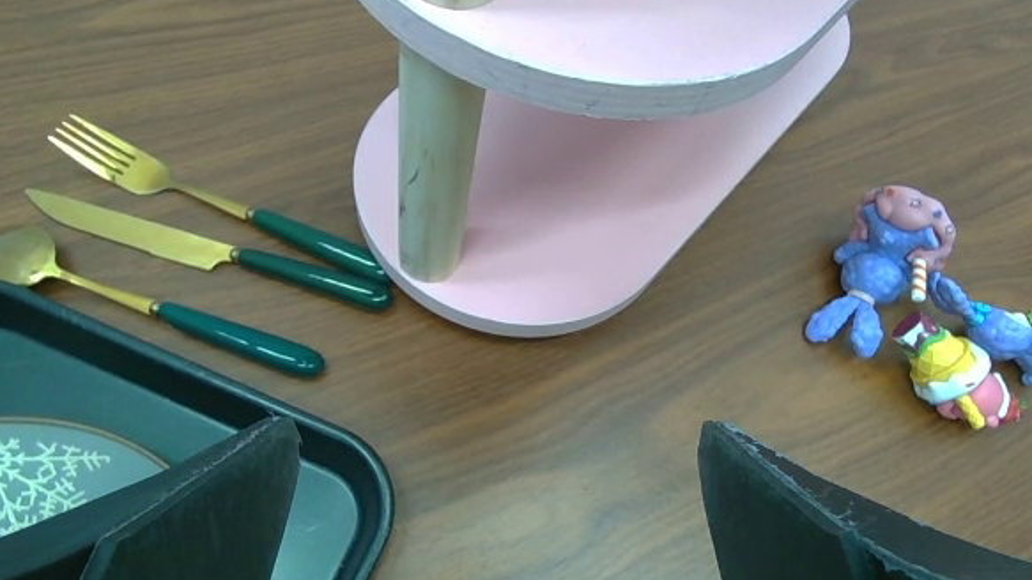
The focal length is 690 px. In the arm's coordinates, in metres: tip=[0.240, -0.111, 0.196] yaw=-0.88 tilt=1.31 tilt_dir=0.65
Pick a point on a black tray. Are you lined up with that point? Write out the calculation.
Black tray: at (34, 358)
Going straight down, the gripper lands at: (457, 557)
Error right in the picture ≈ -0.200 m
Error up in the picture ≈ 0.084 m
Picture right, in the arm's axes = (cos(yaw), sin(yaw)) = (cos(-0.88), sin(-0.88)) = (0.637, -0.771)
Picture up, in the arm's axes = (-sin(yaw), cos(yaw)) = (0.771, 0.637)
Move = error right × picture right + error up × picture up = -0.200 × (0.637, -0.771) + 0.084 × (0.771, 0.637) = (-0.063, 0.208) m
New position = tip + move = (0.240, -0.111) + (-0.063, 0.208) = (0.177, 0.097) m
Distance to move = √((-0.063)² + 0.208²) = 0.217 m
Lined up (within 0.02 m)? 0.217 ≥ 0.02, so no
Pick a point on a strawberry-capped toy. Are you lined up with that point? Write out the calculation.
Strawberry-capped toy: at (954, 377)
Going straight down, the gripper lands at: (457, 557)
Error right in the picture ≈ 0.253 m
Error up in the picture ≈ 0.088 m
Picture right, in the arm's axes = (cos(yaw), sin(yaw)) = (cos(-0.88), sin(-0.88)) = (0.637, -0.771)
Picture up, in the arm's axes = (-sin(yaw), cos(yaw)) = (0.771, 0.637)
Move = error right × picture right + error up × picture up = 0.253 × (0.637, -0.771) + 0.088 × (0.771, 0.637) = (0.229, -0.139) m
New position = tip + move = (0.240, -0.111) + (0.229, -0.139) = (0.469, -0.250) m
Distance to move = √(0.229² + (-0.139)²) = 0.268 m
Lined up (within 0.02 m)? 0.268 ≥ 0.02, so no
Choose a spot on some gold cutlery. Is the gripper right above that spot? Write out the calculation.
Gold cutlery: at (105, 154)
Going straight down, the gripper lands at: (457, 557)
Error right in the picture ≈ -0.200 m
Error up in the picture ≈ 0.203 m
Picture right, in the arm's axes = (cos(yaw), sin(yaw)) = (cos(-0.88), sin(-0.88)) = (0.637, -0.771)
Picture up, in the arm's axes = (-sin(yaw), cos(yaw)) = (0.771, 0.637)
Move = error right × picture right + error up × picture up = -0.200 × (0.637, -0.771) + 0.203 × (0.771, 0.637) = (0.029, 0.284) m
New position = tip + move = (0.240, -0.111) + (0.029, 0.284) = (0.269, 0.173) m
Distance to move = √(0.029² + 0.284²) = 0.285 m
Lined up (within 0.02 m)? 0.285 ≥ 0.02, so no
